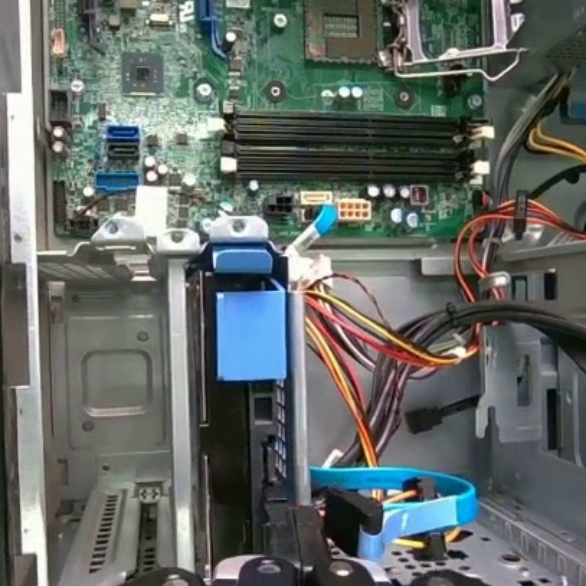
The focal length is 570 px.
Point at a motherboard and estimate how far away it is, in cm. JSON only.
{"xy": [219, 85], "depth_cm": 30.5}
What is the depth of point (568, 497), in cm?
27.4
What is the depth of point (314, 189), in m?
0.312
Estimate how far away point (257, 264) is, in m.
0.163
